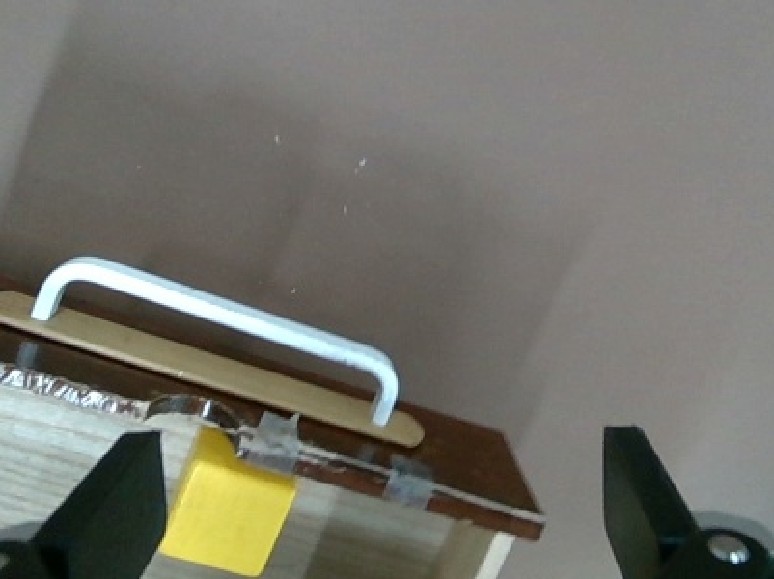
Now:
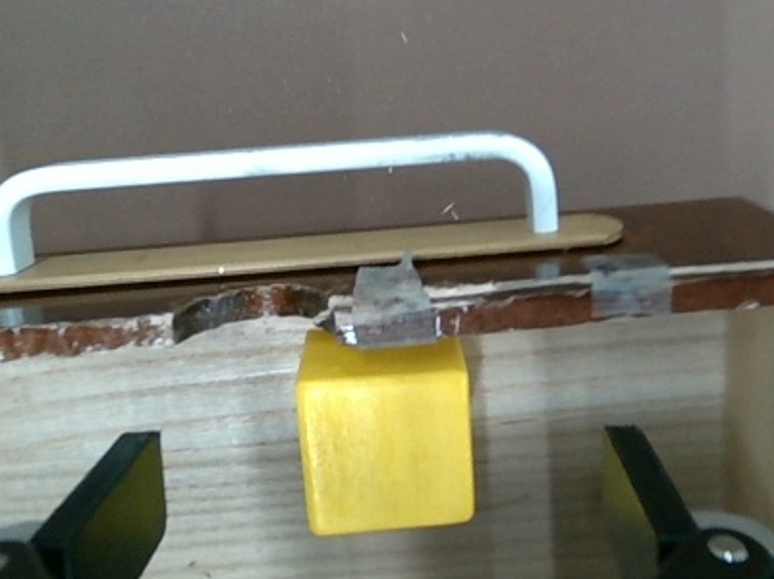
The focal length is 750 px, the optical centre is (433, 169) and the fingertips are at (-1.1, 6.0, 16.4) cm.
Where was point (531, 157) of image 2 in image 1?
[389, 379]
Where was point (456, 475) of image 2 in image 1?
[260, 547]
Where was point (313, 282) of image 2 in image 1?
[234, 407]
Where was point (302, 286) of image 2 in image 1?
[226, 408]
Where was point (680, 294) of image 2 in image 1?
[433, 502]
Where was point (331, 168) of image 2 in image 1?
[273, 339]
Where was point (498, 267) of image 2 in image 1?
[343, 439]
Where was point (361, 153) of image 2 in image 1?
[295, 334]
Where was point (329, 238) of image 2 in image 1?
[249, 370]
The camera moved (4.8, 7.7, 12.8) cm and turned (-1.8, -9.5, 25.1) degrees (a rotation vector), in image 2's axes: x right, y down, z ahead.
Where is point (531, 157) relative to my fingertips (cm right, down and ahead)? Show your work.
Match in image 1: (389, 379)
Lens distortion: small
With the camera's turn undone = (389, 379) rotated by (1.8, 9.5, -25.1) degrees = (599, 329)
Parallax in y = 329 - 157 = 172 px
Pixels from centre = 329 - 169 = 160 px
Depth = (focal length × move down - pixels from centre × move ahead) / parallax = (750 × 7.7 - 160 × 12.8) / 172 = (5775 - 2048) / 172 = 3727 / 172 = 21.7 cm
Right of the camera = (x - centre x) × depth / focal length = (531 - 433) × 21.7 / 750 = 2.8 cm
Down from the camera = (y - centre y) × depth / focal length = (157 - 169) × 21.7 / 750 = -0.3 cm
From the fingertips = (right, down, depth) - fingertips = (2.8, -0.3, 21.7) - (-1.1, 6.0, 16.4) = (3.9, -6.3, 5.3) cm
Would the fingertips close on that exact spot? no
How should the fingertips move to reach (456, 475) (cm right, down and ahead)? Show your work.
Match in image 1: (260, 547)
Lens distortion: small
With the camera's turn undone = (260, 547) rotated by (1.8, 9.5, -25.1) degrees = (551, 527)
Parallax in x = 551 - 456 = 95 px
Pixels from centre = 551 - 433 = 118 px
Depth = (focal length × move right - pixels from centre × move ahead) / parallax = (750 × 4.8 - 118 × 12.8) / 95 = (3600 - 1510.4) / 95 = 2089.6 / 95 = 22.0 cm
Right of the camera = (x - centre x) × depth / focal length = (456 - 433) × 22.0 / 750 = 0.7 cm
Down from the camera = (y - centre y) × depth / focal length = (475 - 169) × 22.0 / 750 = 9.0 cm
From the fingertips = (right, down, depth) - fingertips = (0.7, 9.0, 22.0) - (-1.1, 6.0, 16.4) = (1.8, 3.0, 5.6) cm
Would the fingertips close on that exact spot? no
